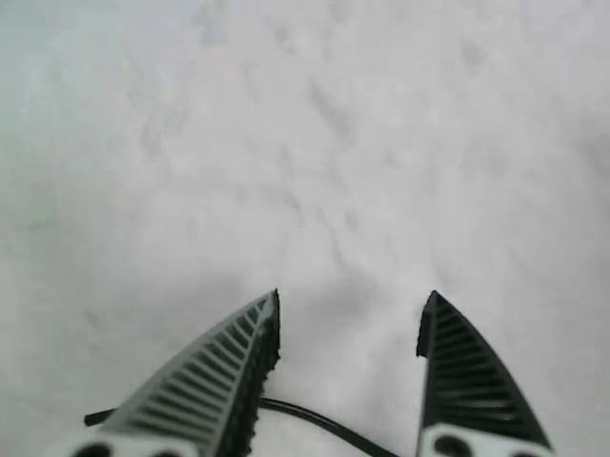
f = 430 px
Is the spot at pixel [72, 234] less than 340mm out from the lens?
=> Yes
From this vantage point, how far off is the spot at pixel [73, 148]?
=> 156mm
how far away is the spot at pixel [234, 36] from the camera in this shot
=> 148mm
